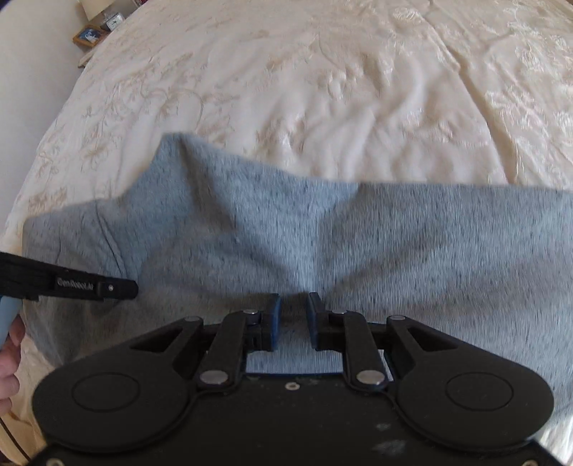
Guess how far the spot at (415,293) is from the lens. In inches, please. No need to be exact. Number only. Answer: 6
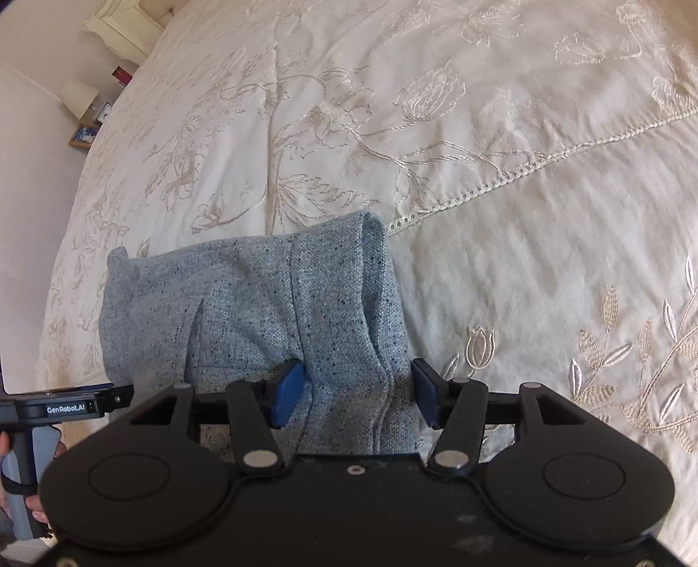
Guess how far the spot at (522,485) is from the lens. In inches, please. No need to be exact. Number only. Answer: 2
